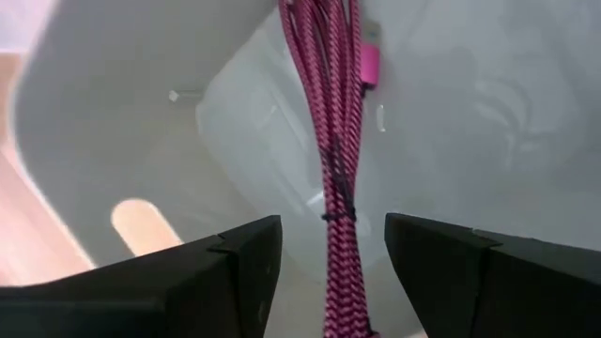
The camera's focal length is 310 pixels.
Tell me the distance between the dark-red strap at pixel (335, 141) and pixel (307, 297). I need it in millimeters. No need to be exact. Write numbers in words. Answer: ninety-nine millimetres
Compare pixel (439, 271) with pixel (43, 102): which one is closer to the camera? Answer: pixel (439, 271)
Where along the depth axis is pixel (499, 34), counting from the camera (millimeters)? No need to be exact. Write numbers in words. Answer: one hundred sixteen millimetres
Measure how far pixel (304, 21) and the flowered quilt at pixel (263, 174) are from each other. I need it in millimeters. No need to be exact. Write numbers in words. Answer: not in this picture
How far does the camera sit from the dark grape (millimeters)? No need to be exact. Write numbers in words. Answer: dark grape not visible
